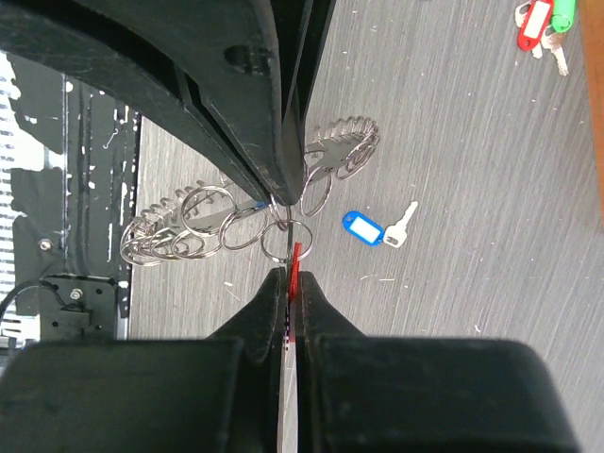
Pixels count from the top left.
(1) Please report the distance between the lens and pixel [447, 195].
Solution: 39.0 cm.
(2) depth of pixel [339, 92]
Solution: 34.7 cm.
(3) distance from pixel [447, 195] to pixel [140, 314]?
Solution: 34.5 cm.
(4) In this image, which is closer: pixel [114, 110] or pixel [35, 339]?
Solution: Pixel [114, 110].
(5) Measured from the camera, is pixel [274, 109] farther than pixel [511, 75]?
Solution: No.
